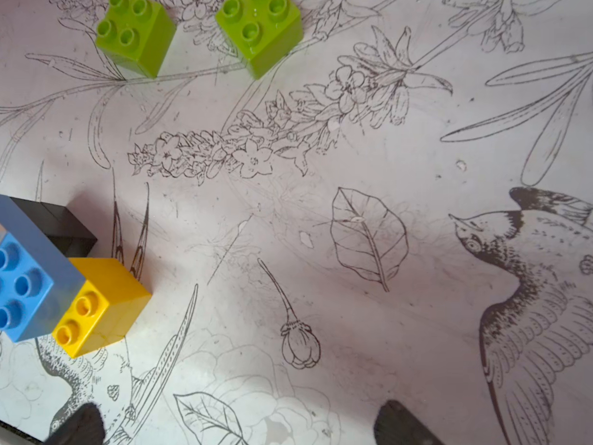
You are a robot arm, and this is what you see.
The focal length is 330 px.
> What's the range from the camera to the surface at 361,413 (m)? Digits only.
0.157
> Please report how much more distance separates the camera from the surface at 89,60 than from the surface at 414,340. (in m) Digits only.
0.031
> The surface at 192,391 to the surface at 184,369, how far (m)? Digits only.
0.011
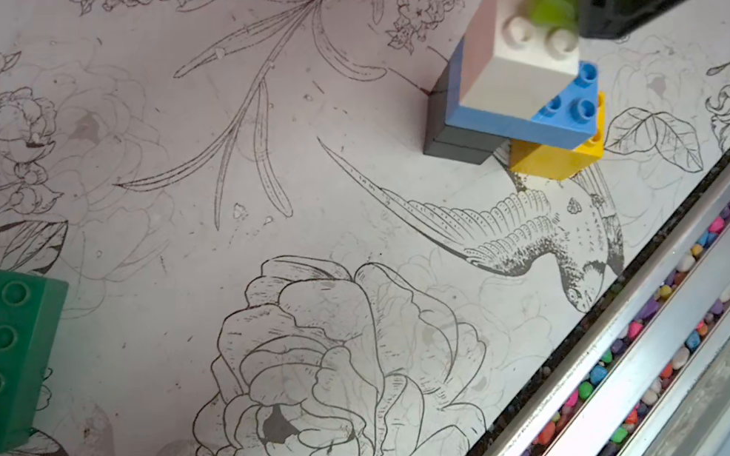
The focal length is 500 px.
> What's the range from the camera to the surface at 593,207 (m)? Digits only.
0.265
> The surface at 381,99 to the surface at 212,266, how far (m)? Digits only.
0.114
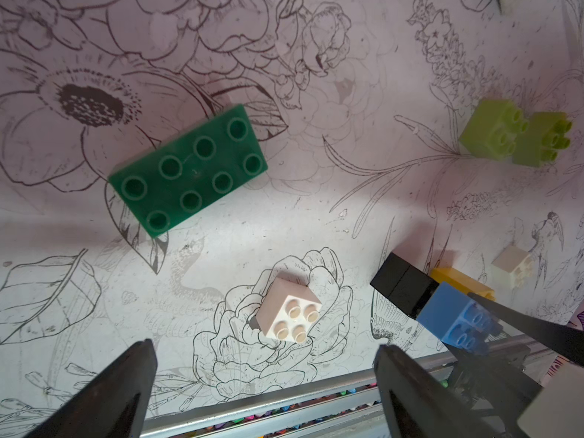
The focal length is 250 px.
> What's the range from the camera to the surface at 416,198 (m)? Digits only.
0.211
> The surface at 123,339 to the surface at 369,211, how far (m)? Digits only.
0.178
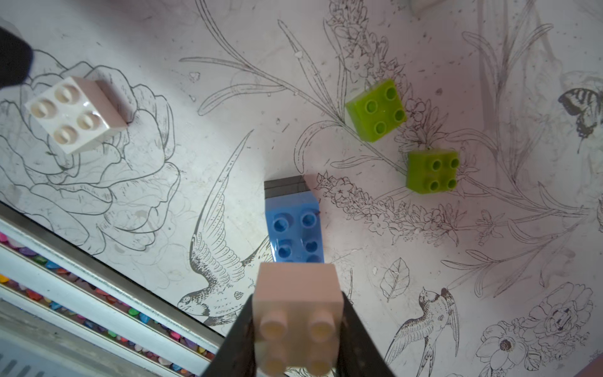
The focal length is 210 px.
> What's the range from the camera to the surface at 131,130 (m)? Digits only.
0.150
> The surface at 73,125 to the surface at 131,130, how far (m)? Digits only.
0.029
